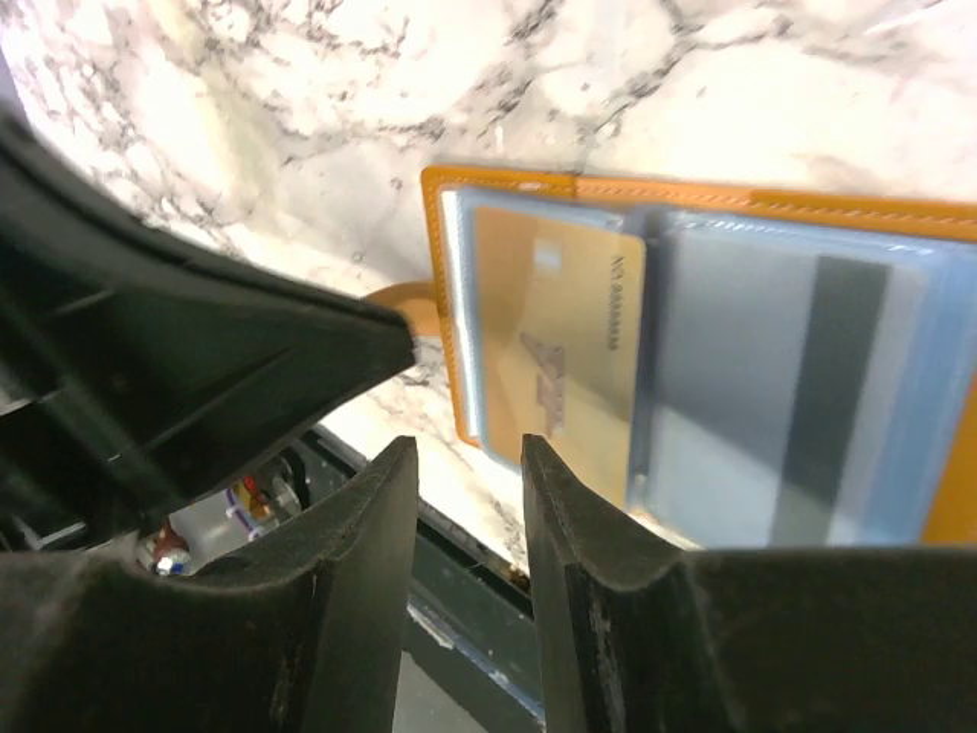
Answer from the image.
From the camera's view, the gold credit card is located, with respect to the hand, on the right.
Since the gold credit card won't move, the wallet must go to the left in the image to meet it.
